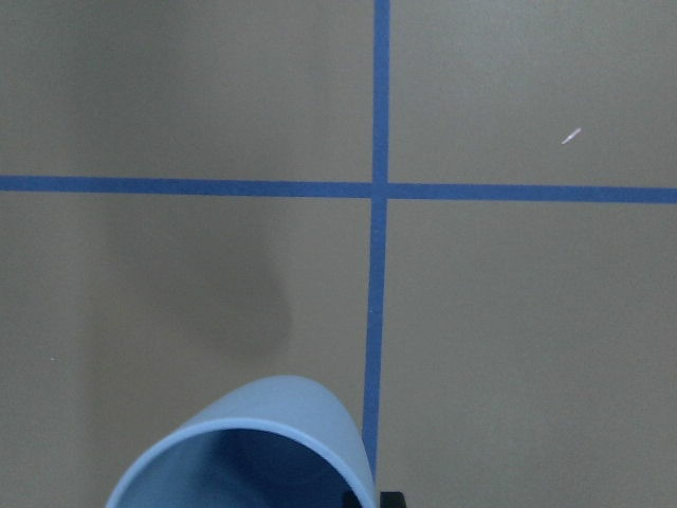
(1) Work out how far point (593, 93) is from the camera's viewpoint.
Solution: 30.6 cm
(2) please estimate depth for point (53, 264)
Solution: 31.5 cm
(3) Please report the distance between the lens and point (547, 22).
Solution: 30.6 cm
